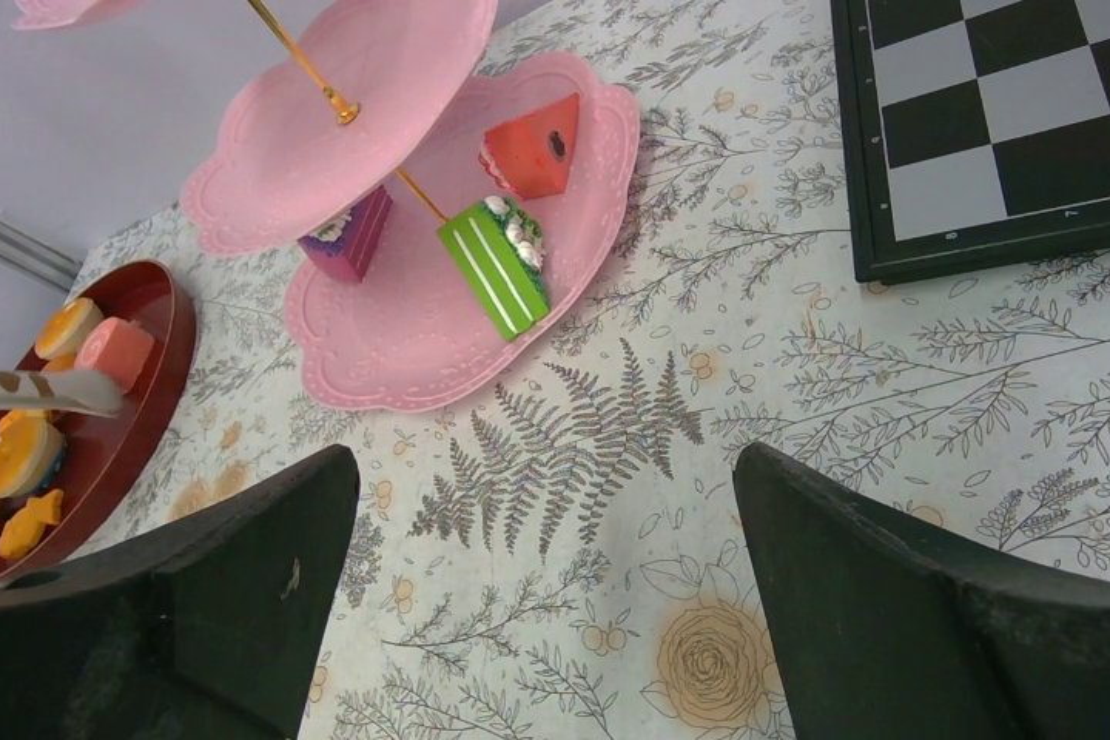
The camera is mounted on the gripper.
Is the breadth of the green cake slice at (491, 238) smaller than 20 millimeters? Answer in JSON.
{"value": false}
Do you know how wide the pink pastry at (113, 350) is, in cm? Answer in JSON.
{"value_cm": 5}
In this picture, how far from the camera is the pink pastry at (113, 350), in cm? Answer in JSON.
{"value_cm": 55}
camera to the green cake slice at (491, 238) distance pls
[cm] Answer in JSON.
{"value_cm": 34}
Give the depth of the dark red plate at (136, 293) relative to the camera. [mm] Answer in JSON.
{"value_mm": 635}
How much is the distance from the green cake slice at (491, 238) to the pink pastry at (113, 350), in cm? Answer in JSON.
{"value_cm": 39}
